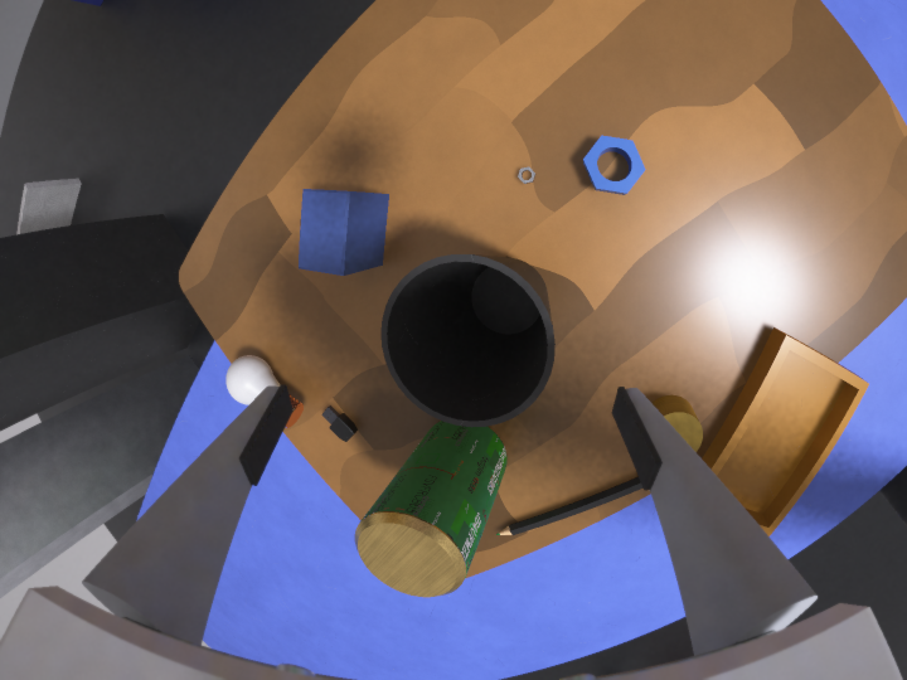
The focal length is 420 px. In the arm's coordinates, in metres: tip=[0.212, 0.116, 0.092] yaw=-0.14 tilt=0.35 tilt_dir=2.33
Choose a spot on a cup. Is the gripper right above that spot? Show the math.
Cup: at (470, 338)
Where the gripper would land: (523, 301)
Gap right in the picture ≈ -0.027 m
Gap up in the picture ≈ -0.020 m
Picture right, in the arm's axes = (cos(yaw), sin(yaw)) = (cos(-0.14), sin(-0.14)) = (0.990, -0.140)
Picture up, in the arm's axes = (-sin(yaw), cos(yaw)) = (0.140, 0.990)
Move = gap right * picture right + gap up * picture up = -0.027 * (0.990, -0.140) + (-0.020) * (0.140, 0.990) = (-0.030, -0.016) m
New position = tip + move = (0.212, 0.116) + (-0.030, -0.016) = (0.182, 0.100) m
Distance to move = sqrt((-0.030)^2 + (-0.016)^2) = 0.034 m
Lined up (within 0.02 m)? 0.034 >= 0.02, so no
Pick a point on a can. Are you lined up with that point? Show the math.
Can: at (433, 511)
Where the gripper would land: (523, 301)
Gap right in the picture ≈ -0.026 m
Gap up in the picture ≈ -0.090 m
Picture right, in the arm's axes = (cos(yaw), sin(yaw)) = (cos(-0.14), sin(-0.14)) = (0.990, -0.140)
Picture up, in the arm's axes = (-sin(yaw), cos(yaw)) = (0.140, 0.990)
Move = gap right * picture right + gap up * picture up = -0.026 * (0.990, -0.140) + (-0.090) * (0.140, 0.990) = (-0.038, -0.085) m
New position = tip + move = (0.212, 0.116) + (-0.038, -0.085) = (0.174, 0.031) m
Distance to move = sqrt((-0.038)^2 + (-0.085)^2) = 0.093 m
Lined up (within 0.02 m)? 0.093 >= 0.02, so no
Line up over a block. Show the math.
Block: at (342, 231)
Where the gripper would land: (523, 301)
Gap right in the picture ≈ -0.098 m
Gap up in the picture ≈ 0.047 m
Picture right, in the arm's axes = (cos(yaw), sin(yaw)) = (cos(-0.14), sin(-0.14)) = (0.990, -0.140)
Picture up, in the arm's axes = (-sin(yaw), cos(yaw)) = (0.140, 0.990)
Move = gap right * picture right + gap up * picture up = -0.098 * (0.990, -0.140) + 0.047 * (0.140, 0.990) = (-0.090, 0.060) m
New position = tip + move = (0.212, 0.116) + (-0.090, 0.060) = (0.122, 0.176) m
Distance to move = sqrt((-0.090)^2 + 0.060^2) = 0.108 m
Lined up before the move (within 0.02 m)? 0.108 >= 0.02, so no
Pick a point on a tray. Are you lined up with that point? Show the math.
Tray: at (782, 427)
Where the gripper would land: (523, 301)
Gap right in the picture ≈ 0.200 m
Gap up in the picture ≈ -0.075 m
Picture right, in the arm's axes = (cos(yaw), sin(yaw)) = (cos(-0.14), sin(-0.14)) = (0.990, -0.140)
Picture up, in the arm's axes = (-sin(yaw), cos(yaw)) = (0.140, 0.990)
Move = gap right * picture right + gap up * picture up = 0.200 * (0.990, -0.140) + (-0.075) * (0.140, 0.990) = (0.188, -0.102) m
New position = tip + move = (0.212, 0.116) + (0.188, -0.102) = (0.400, 0.014) m
Distance to move = sqrt(0.188^2 + (-0.102)^2) = 0.214 m
Lined up (within 0.02 m)? 0.214 >= 0.02, so no
